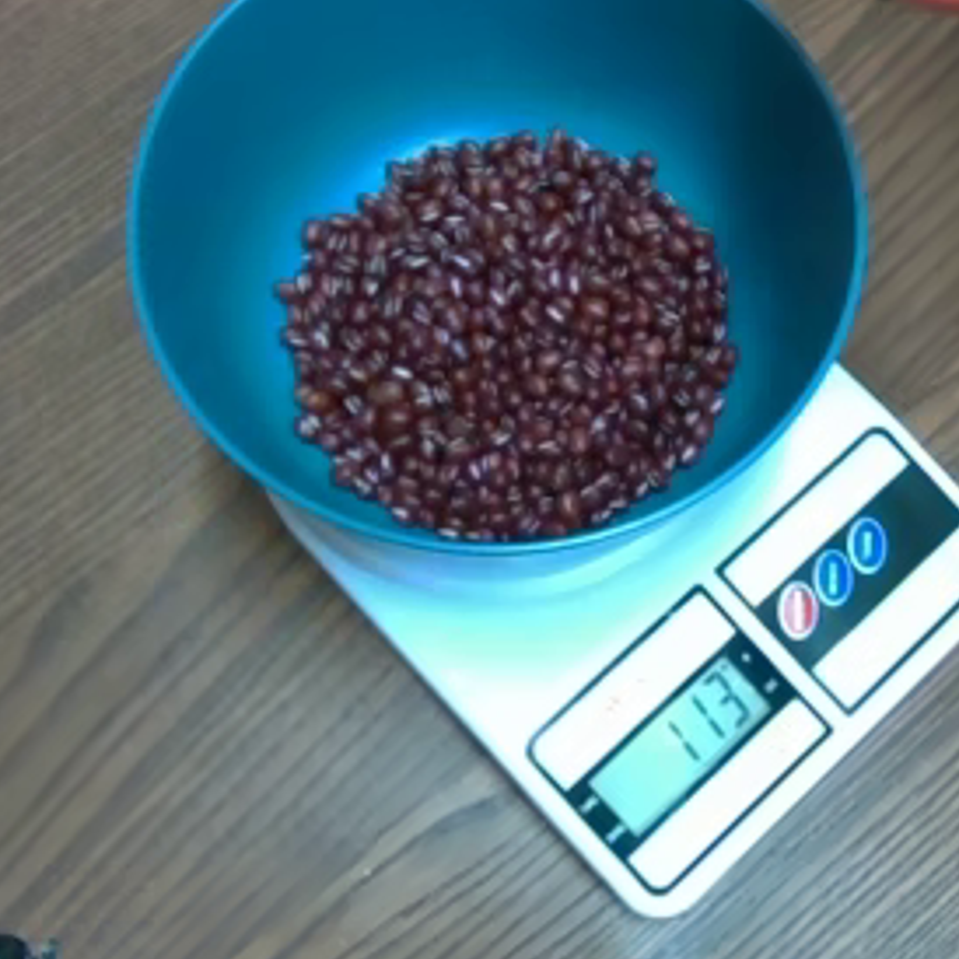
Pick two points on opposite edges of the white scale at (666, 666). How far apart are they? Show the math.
Physical size ≈ 15.1 cm
Edges: (466, 725), (848, 375)
Apparent size = √((848 - 466)² + (725 - 375)²) = 518 px
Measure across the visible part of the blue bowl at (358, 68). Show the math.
Physical size ≈ 16.3 cm
Edges: (131, 260), (862, 260)
Apparent size = 862 - 131 = 731 px
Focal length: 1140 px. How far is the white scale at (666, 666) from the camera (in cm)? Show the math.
Depth = focal length × physical size / apparent size = 1140 × 15.1 / 518 = 33.2 cm
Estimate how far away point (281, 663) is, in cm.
32.9
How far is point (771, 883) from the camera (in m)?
0.318
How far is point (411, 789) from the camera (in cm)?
32.1
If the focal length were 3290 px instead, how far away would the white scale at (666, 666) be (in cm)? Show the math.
Depth = focal length × physical size / apparent size = 3290 × 15.1 / 518 = 95.9 cm
